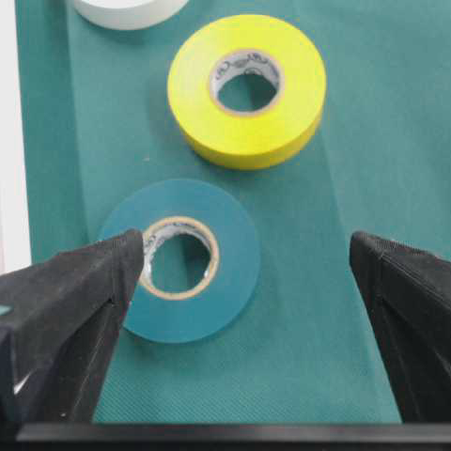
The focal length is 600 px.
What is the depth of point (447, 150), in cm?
28.2
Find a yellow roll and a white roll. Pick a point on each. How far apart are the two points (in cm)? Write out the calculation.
Yellow roll: pixel (234, 46), depth ≈ 28.7 cm
White roll: pixel (117, 14), depth ≈ 30.5 cm
Offset in the image plane ≈ 6.3 cm
Depth offset = 30.5 − 28.7 = 1.8 cm
Distance = √(offset in the image plane² + depth offset²) = √(6.3² + 1.8²) = 6.6 cm
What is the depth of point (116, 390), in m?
0.259
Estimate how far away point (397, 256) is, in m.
0.132
